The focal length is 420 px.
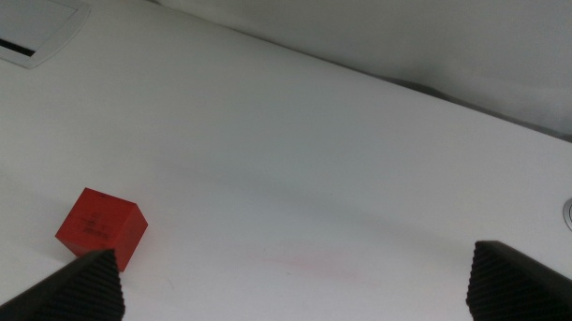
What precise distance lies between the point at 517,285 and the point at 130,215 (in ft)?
1.104

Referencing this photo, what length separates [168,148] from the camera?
18.53 inches

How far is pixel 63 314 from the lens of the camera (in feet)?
0.293

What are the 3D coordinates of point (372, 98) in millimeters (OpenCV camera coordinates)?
(107, -77, 528)

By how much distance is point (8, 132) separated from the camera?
18.35 inches

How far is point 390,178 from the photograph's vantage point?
472 millimetres

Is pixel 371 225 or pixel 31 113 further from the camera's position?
pixel 31 113

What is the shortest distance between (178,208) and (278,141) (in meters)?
0.135

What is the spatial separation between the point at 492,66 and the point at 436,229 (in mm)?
208

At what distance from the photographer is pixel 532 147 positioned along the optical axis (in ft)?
1.664

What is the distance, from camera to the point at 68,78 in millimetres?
511

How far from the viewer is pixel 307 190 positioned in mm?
456

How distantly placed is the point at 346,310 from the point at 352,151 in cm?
17.7

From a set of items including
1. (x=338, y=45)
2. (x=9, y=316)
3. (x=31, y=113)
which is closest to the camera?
(x=9, y=316)

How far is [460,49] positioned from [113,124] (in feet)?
1.337

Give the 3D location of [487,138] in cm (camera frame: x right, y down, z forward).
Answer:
(23.9, -2.7, 51.0)

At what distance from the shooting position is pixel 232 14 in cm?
56.0

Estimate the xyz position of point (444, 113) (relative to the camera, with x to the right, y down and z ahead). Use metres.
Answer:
(0.194, -0.057, 0.524)

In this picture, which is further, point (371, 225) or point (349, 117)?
point (349, 117)

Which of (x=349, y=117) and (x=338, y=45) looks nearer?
(x=349, y=117)

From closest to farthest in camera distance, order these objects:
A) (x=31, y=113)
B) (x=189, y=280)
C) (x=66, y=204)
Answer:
(x=189, y=280) < (x=66, y=204) < (x=31, y=113)

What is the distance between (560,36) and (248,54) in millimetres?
351

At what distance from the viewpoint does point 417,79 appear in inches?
21.66
